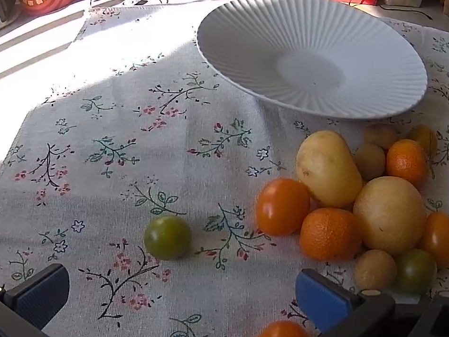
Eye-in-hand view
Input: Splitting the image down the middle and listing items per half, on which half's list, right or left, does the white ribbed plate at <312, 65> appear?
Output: Right
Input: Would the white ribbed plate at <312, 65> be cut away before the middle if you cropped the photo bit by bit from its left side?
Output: No
